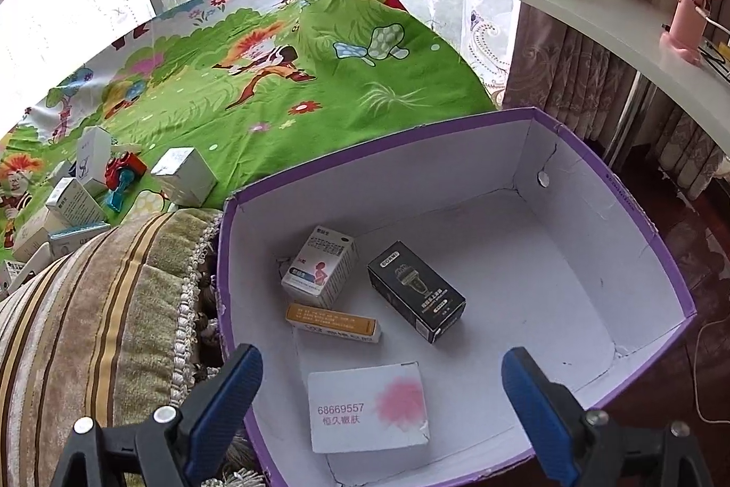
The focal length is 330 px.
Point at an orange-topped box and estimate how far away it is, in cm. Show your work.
Position in the image: (333, 323)
Edge pixels: (285, 314), (381, 333)
Size in pixels = sqrt((381 - 285)^2 + (333 - 314)^2) = 98 px
Real size: about 8.5 cm
Depth = focal length * real size / size in pixels = 330 * 8.5 / 98 = 28.6 cm
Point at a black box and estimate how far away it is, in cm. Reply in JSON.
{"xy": [417, 291], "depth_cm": 26.7}
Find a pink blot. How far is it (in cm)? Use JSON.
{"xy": [403, 404], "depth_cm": 22.4}
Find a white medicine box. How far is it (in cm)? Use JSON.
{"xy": [320, 267], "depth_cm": 28.4}
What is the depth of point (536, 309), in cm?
28.7
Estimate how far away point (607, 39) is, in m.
0.219
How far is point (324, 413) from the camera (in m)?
0.224
